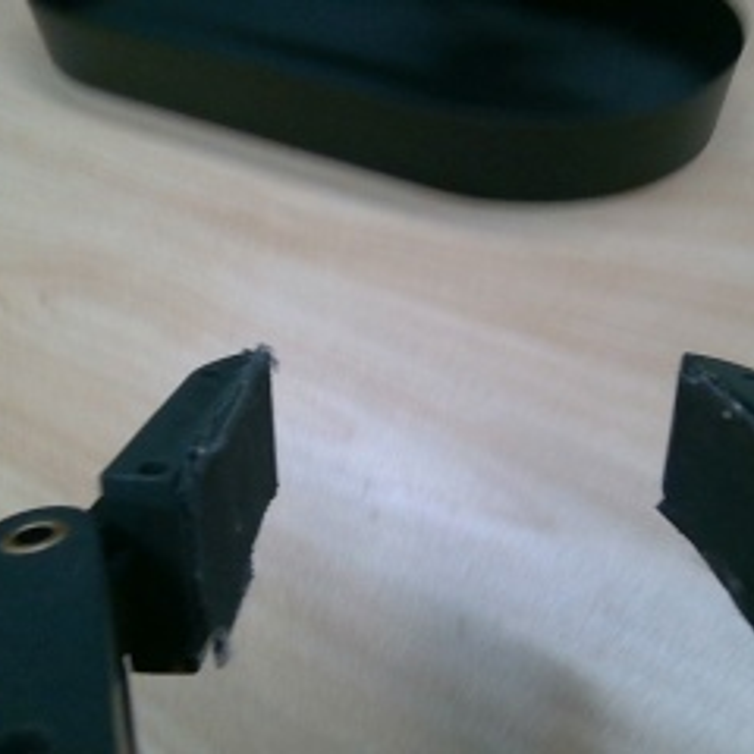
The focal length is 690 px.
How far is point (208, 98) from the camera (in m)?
0.240
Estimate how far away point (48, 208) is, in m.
0.220
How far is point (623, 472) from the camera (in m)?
0.152
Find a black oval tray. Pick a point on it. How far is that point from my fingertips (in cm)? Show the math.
Where the fingertips would meet: pixel (470, 416), depth ≈ 11.2 cm
Black oval tray: pixel (567, 133), depth ≈ 19.7 cm
Forward = object depth - fingertip depth = 19.7 - 11.2 = 8.5 cm
Right of the fingertips ≈ 3.5 cm
Down from the fingertips ≈ -7.7 cm
Straight-line distance = √(forward² + right² + down²) = √(8.5² + 3.5² + (-7.7)²) = 12.0 cm
